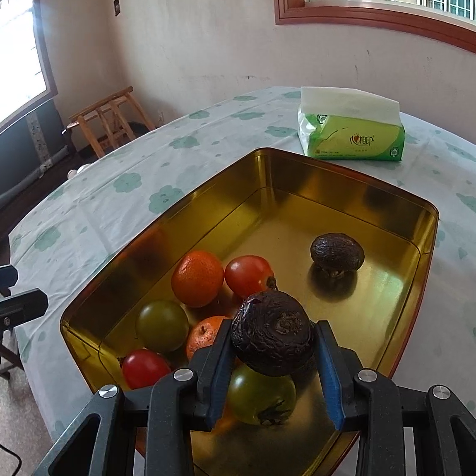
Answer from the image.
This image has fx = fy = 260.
Prompt: Does the dark wrinkled fruit surpass 3.3 inches in width?
[1] No
[2] Yes
Response: 1

Prompt: I want to know how far the green tissue pack at (351, 133) is from the dark wrinkled fruit at (336, 251).
[1] 3.6 inches
[2] 1.8 inches
[3] 7.2 inches
Response: 3

Prompt: Is the dark wrinkled fruit nearer the camera than the gold tin tray, or is it the reverse?
[1] the dark wrinkled fruit
[2] the gold tin tray
Response: 1

